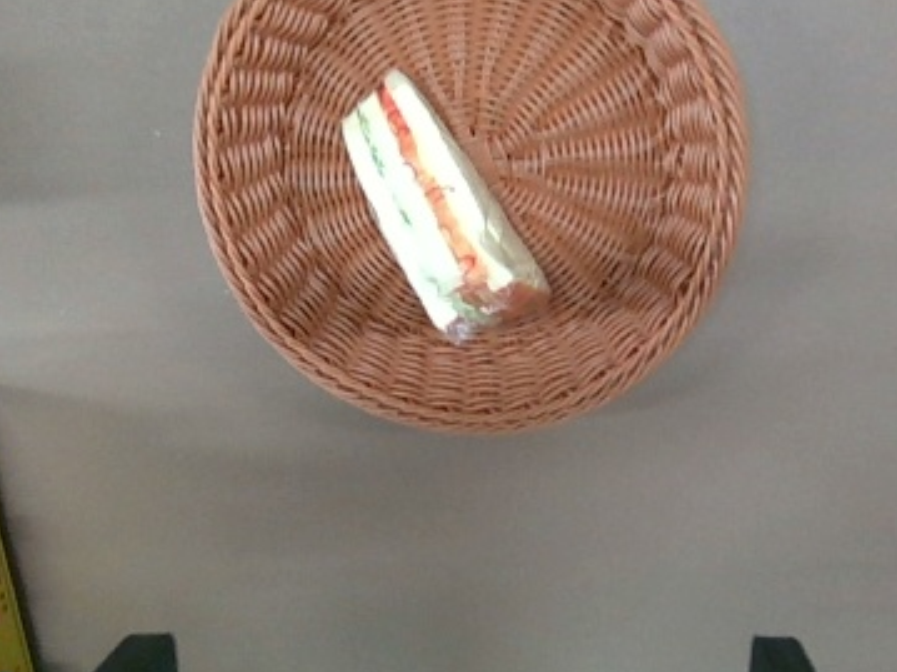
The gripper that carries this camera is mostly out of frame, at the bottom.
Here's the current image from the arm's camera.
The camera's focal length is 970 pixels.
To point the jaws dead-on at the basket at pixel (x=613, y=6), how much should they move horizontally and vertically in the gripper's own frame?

Right by 5.1 cm and up by 17.0 cm.

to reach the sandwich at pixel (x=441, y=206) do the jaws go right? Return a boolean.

False

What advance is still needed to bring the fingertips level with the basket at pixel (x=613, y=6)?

Around 38.9 cm.

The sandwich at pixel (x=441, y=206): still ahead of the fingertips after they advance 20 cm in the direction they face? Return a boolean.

True

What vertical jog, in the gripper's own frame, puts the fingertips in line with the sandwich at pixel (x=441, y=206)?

Up by 6.5 cm.

